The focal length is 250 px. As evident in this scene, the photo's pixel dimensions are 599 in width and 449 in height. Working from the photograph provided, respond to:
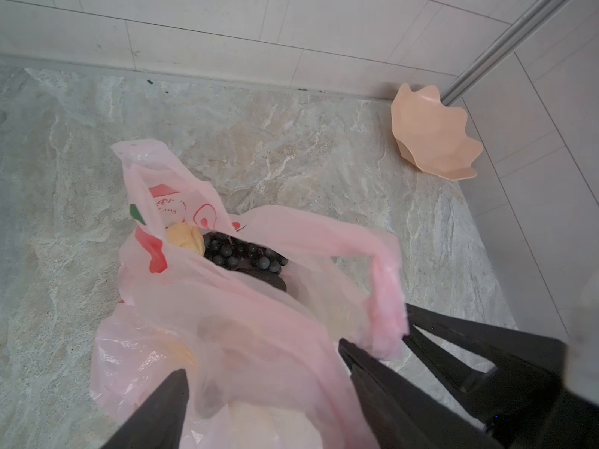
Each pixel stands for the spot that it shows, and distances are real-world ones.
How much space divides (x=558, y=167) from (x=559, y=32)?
26.9 centimetres

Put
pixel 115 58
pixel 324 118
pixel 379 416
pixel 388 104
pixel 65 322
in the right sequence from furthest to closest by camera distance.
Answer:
pixel 388 104 → pixel 324 118 → pixel 115 58 → pixel 65 322 → pixel 379 416

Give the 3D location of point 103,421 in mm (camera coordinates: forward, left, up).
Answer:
(274, 242, -228)

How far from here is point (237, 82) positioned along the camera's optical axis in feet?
1.762

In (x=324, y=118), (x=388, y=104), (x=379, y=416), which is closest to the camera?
(x=379, y=416)

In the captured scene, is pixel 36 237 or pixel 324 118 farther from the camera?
pixel 324 118

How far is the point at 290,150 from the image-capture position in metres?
0.529

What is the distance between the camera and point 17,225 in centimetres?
30.3

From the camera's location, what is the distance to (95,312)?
30.8 centimetres

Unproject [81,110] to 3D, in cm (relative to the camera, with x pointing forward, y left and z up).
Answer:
(38.9, 36.6, 17.8)

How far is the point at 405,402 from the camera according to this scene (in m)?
0.069

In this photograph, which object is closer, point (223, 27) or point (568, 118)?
point (223, 27)

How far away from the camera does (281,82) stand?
1.952ft

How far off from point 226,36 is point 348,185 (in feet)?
1.208

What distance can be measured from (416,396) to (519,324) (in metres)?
0.763

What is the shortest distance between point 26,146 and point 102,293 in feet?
0.805

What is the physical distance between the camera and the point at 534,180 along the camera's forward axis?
673 millimetres

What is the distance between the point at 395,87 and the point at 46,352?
873 millimetres

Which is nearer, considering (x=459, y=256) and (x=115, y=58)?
(x=115, y=58)

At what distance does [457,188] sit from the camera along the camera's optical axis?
0.692m

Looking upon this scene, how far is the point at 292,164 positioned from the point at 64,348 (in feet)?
1.483

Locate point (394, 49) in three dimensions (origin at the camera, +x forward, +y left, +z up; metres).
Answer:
(0.618, -0.207, 0.367)

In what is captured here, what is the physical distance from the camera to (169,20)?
0.445 m
